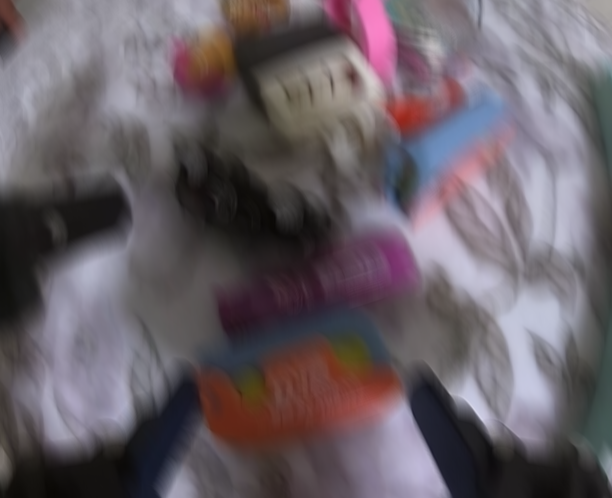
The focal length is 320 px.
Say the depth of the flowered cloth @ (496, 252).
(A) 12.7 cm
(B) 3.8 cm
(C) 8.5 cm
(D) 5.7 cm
A
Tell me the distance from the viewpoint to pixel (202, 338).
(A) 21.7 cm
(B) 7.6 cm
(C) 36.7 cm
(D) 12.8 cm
D
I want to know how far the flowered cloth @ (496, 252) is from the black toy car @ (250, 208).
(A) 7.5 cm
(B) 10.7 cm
B
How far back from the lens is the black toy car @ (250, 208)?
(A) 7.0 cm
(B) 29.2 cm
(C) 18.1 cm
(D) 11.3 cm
D
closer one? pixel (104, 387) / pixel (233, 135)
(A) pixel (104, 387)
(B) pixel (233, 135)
A
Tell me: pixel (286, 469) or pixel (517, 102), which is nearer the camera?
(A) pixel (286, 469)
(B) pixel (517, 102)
A
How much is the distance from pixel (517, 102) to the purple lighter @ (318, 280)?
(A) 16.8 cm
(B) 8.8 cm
A
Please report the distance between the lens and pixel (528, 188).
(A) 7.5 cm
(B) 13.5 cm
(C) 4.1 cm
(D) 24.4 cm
B
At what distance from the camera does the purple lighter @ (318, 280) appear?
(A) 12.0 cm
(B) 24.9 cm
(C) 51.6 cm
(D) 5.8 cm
A
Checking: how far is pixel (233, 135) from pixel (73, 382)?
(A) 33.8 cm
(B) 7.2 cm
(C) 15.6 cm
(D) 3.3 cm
C
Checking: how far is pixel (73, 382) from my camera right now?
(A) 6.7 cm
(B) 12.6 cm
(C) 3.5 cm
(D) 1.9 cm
B
